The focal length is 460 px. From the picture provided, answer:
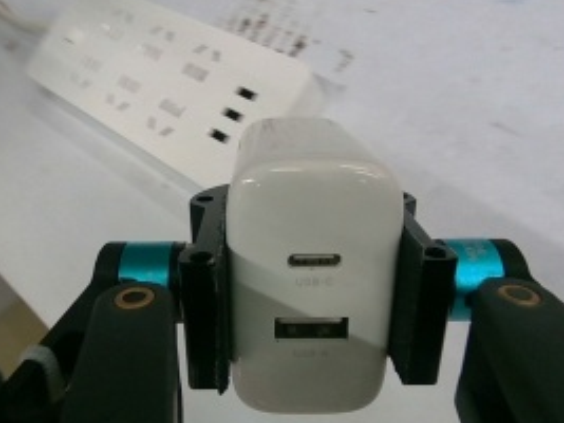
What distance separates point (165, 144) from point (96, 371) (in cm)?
21.8

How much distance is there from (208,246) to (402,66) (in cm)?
20.6

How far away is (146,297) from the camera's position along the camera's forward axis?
0.075 m

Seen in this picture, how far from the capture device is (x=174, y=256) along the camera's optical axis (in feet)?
0.301

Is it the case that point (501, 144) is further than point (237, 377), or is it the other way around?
point (501, 144)

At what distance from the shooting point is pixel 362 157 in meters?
0.091

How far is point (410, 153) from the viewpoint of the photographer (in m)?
0.241

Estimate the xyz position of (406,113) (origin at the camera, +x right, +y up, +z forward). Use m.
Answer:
(0.065, 0.052, 0.248)

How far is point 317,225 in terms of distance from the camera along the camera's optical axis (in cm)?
8.9

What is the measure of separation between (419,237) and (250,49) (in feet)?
0.664

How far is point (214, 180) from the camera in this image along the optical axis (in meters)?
0.243

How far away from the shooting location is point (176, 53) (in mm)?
281

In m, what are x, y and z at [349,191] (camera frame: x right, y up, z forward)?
(0.013, 0.004, 0.087)

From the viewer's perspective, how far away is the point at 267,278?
0.091 metres

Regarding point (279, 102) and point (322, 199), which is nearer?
point (322, 199)

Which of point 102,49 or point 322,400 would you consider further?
point 102,49

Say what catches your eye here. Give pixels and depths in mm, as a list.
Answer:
- white charger [311, 278]: 91 mm
